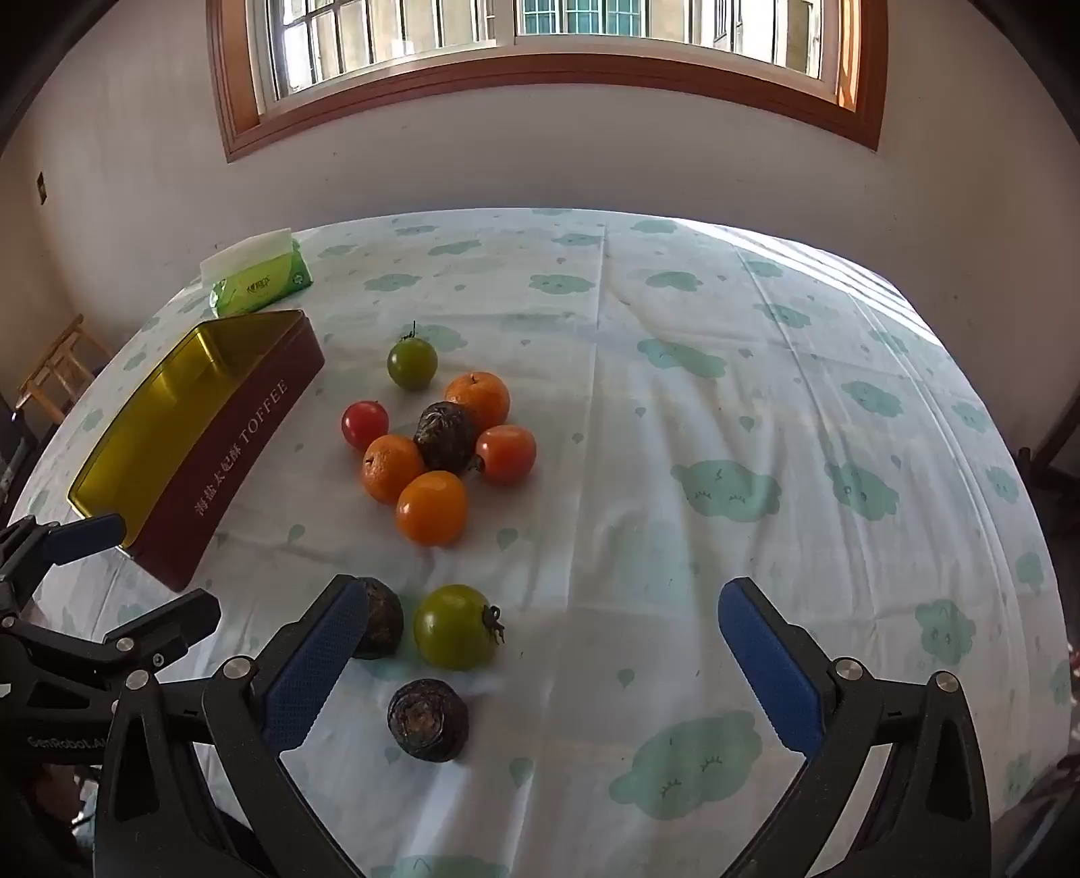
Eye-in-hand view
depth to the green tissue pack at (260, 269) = 0.381 m
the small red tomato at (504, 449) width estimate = 0.031 m
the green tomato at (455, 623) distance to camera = 0.150 m
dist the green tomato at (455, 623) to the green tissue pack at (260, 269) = 0.482 m
